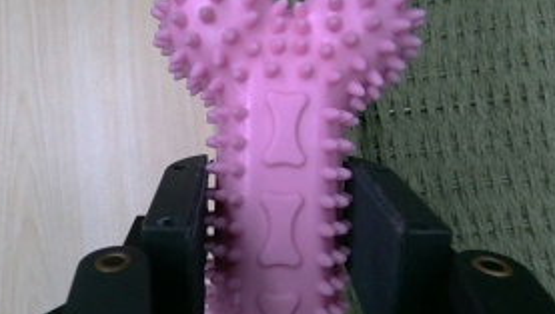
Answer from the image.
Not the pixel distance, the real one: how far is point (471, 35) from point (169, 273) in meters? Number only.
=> 0.286
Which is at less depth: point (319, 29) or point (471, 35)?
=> point (319, 29)
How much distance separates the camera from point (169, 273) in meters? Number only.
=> 0.067
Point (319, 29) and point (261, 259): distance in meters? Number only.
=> 0.044
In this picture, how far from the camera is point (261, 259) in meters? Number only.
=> 0.078
